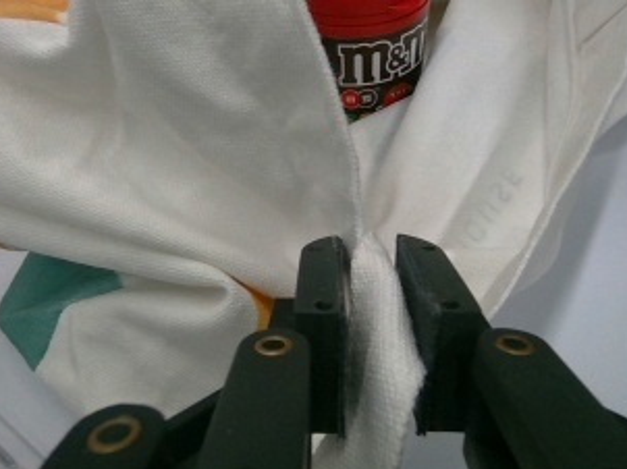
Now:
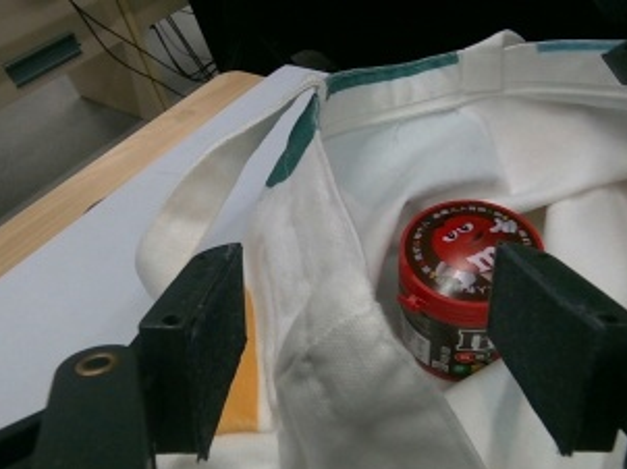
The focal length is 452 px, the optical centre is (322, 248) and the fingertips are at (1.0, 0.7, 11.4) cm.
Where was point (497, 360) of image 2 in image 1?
[388, 109]
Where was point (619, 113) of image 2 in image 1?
out of view
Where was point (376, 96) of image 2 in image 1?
out of view
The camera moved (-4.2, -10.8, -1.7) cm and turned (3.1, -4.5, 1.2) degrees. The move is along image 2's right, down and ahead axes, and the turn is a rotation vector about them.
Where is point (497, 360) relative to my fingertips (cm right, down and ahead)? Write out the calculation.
Match in image 1: (388, 109)
Lens distortion: small
Corrected for the turn = (388, 109) rotated by (-3.1, 4.5, -1.2) degrees = (421, 132)
Shift in y = 132 - 360 = -228 px
Pixels from centre = 132 - 248 = -116 px
Depth = (focal length · move down - pixels from centre · move ahead) / shift = (452 · (-10.8) - (-116) · (-1.7)) / (-228) = (-4881.6 - 197.2) / (-228) = -5078.8 / (-228) = 22.3 cm
Right of the camera = (x - centre x) · depth / focal length = (497 - 322) · 22.3 / 452 = 8.6 cm
Down from the camera = (y - centre y) · depth / focal length = (360 - 248) · 22.3 / 452 = 5.5 cm
From the fingertips = (right, down, depth) - fingertips = (8.6, 5.5, 22.3) - (1.0, 0.7, 11.4) = (7.6, 4.8, 10.9) cm
Between the fingers? no
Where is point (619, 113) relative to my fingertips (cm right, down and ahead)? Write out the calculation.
Match in image 1: out of view, so can't triangulate
Depth by eye ≈ 26.5 cm
Right of the camera ≈ 17.6 cm
Down from the camera ≈ -8.0 cm
From the fingertips = (right, down, depth) - fingertips = (17.6, -8.0, 26.5) - (1.0, 0.7, 11.4) = (16.6, -8.7, 15.1) cm
Between the fingers? no
